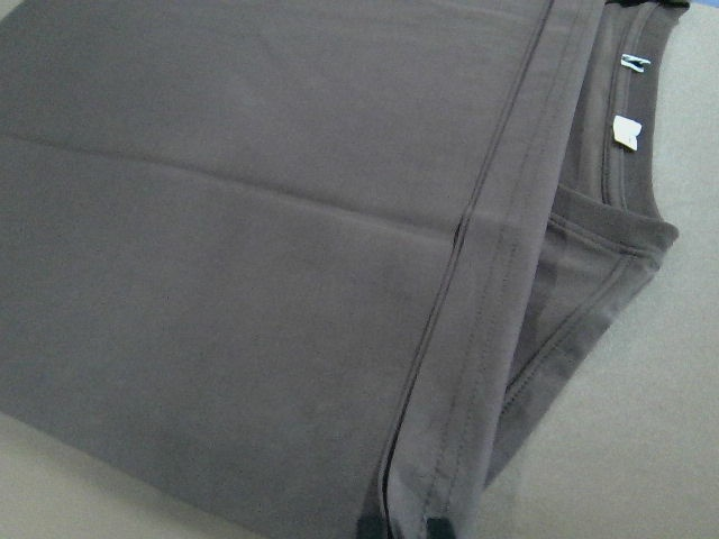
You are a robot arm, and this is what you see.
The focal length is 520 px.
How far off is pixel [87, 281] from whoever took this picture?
The camera is 8.3 in from pixel [87, 281].

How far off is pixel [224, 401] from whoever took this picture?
The camera is 7.4 in from pixel [224, 401].

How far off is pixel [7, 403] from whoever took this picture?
The camera is 7.4 in from pixel [7, 403].

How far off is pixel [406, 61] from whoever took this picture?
The camera is 11.0 in from pixel [406, 61].

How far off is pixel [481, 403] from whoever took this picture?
The camera is 7.2 in from pixel [481, 403].

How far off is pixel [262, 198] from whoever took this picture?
The camera is 9.2 in from pixel [262, 198].

